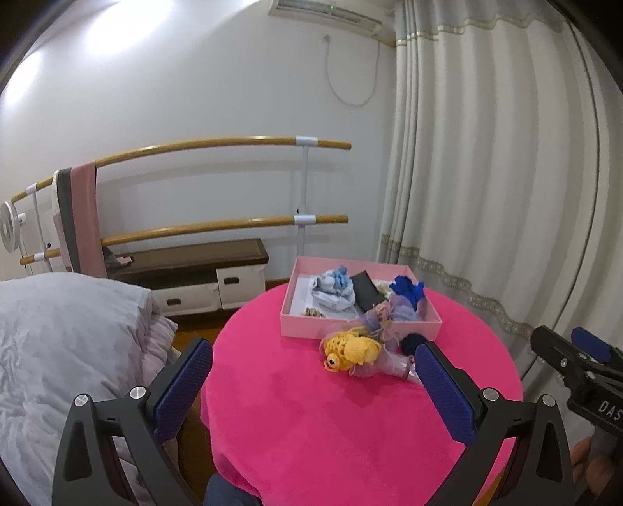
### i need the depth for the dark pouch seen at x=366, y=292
20.6 in

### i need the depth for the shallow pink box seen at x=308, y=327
17.0 in

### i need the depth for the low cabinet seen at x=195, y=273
53.8 in

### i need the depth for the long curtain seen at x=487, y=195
39.4 in

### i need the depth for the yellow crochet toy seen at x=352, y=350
13.6 in

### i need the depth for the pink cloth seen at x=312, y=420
11.2 in

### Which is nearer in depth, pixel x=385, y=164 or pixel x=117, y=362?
pixel x=117, y=362

